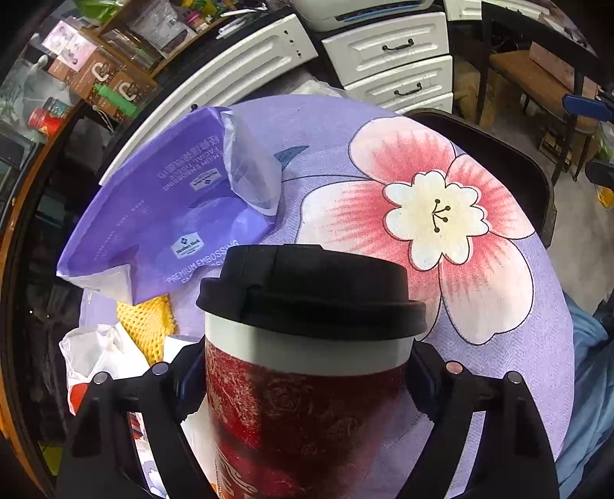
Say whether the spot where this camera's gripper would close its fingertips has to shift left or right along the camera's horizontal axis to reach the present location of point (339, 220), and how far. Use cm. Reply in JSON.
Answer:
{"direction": "right", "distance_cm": 2.0}

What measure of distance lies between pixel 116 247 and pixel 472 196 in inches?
9.03

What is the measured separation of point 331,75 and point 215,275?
65.3cm

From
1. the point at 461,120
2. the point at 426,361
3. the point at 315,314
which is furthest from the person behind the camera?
the point at 461,120

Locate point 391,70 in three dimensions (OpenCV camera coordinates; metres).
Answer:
(0.254, -0.571, 0.515)

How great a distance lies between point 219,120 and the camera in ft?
0.309

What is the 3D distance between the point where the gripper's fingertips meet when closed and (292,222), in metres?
0.065

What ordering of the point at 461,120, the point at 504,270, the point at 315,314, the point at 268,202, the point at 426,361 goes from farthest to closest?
1. the point at 461,120
2. the point at 268,202
3. the point at 504,270
4. the point at 426,361
5. the point at 315,314

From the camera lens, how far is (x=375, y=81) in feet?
1.788

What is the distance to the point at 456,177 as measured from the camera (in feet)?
0.392

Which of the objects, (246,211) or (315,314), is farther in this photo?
(246,211)

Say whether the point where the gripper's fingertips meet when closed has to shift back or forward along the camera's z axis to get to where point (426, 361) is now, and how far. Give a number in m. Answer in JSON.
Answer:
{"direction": "back", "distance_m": 0.056}

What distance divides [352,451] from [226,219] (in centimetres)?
15.0

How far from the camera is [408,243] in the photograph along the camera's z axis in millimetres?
123

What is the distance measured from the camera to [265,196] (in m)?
0.142

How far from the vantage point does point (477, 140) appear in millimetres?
290

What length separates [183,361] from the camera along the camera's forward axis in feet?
0.245

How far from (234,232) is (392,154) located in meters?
0.121

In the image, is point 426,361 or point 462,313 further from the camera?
point 462,313

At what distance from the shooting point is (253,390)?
0.052 meters

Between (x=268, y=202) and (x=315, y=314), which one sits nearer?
(x=315, y=314)

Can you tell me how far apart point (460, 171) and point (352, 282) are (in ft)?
0.392

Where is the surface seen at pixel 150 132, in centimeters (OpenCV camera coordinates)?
(-44.5, -35.4, 48.4)

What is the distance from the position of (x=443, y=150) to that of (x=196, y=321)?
221mm

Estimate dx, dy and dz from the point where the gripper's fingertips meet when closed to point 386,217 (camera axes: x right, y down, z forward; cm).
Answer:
(4.6, -5.9, 0.1)

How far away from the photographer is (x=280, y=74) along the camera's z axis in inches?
18.76

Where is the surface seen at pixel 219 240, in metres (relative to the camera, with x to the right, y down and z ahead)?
(-0.063, -0.013, 0.159)
